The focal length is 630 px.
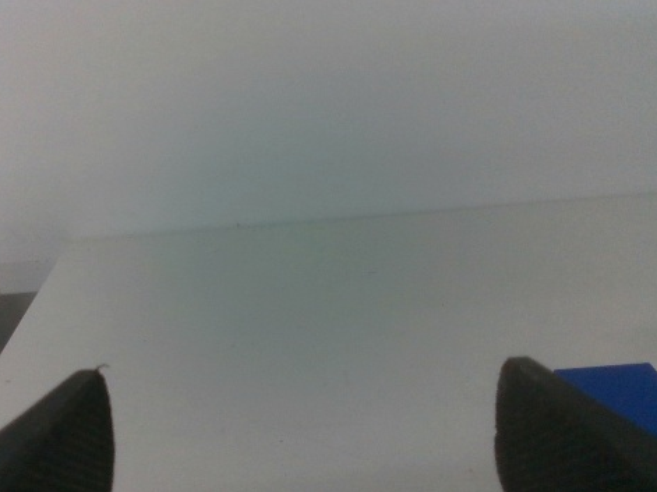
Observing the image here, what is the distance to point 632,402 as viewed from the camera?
30.9cm

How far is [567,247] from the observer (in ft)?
1.845

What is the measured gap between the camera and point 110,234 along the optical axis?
628 mm

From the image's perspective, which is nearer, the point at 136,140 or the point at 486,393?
the point at 486,393

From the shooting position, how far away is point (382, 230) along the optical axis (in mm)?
609

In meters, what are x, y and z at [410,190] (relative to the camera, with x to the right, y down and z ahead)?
(0.082, -0.056, 0.636)

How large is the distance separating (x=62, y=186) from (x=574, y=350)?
0.473 m

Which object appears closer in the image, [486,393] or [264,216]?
[486,393]

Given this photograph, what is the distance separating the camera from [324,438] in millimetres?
362

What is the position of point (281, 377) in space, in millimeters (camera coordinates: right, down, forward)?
(-31, 86, 412)

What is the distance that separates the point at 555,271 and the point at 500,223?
100mm

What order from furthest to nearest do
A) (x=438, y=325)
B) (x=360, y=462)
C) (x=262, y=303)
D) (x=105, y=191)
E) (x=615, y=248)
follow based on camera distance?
(x=105, y=191), (x=615, y=248), (x=262, y=303), (x=438, y=325), (x=360, y=462)

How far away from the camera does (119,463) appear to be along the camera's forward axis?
0.348 metres

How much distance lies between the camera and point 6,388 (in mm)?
416

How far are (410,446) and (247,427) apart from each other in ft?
0.312

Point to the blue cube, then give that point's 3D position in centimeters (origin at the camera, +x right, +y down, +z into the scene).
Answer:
[635,399], at (14.6, 7.3, 31.1)

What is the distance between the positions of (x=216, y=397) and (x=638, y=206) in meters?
0.456

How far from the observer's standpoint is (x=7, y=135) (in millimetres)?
577
